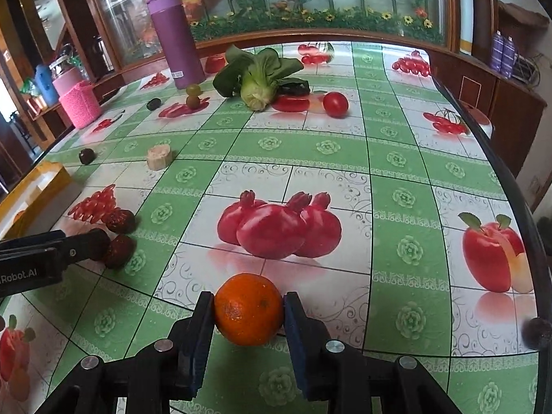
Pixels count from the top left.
Moving the center of a region of interest from the beige chunk at (160, 156) over to the orange at (248, 304), is the horizontal move to the left or right?
(A) right (B) left
Answer: A
If a sensor reports each object's distance from the lens in meters, which reading would be lower, the purple bottle at (181, 59) or the beige chunk at (160, 156)?
(A) the purple bottle (B) the beige chunk
Answer: B
If a flash went off at the camera, which object would its light reach first, the purple bottle at (181, 59) or the beige chunk at (160, 156)?
(A) the beige chunk (B) the purple bottle
Answer: A
Measuring how far the orange at (248, 304) is from the pink knitted jar at (79, 103), with the tape's end hooked on the orange at (248, 304), which way does the tape run across the photo: left or right?
(A) right (B) left
Answer: B
If the purple bottle at (181, 59) should be pushed toward the pink knitted jar at (79, 103), do the fingers go on its left or right side in the camera image?
(A) left (B) right
Answer: B
A laser rangefinder at the camera fires one pulse that strikes both the pink knitted jar at (79, 103) and the orange at (248, 304). Does the reflection off the pink knitted jar at (79, 103) come back later?
(A) yes (B) no
Answer: A
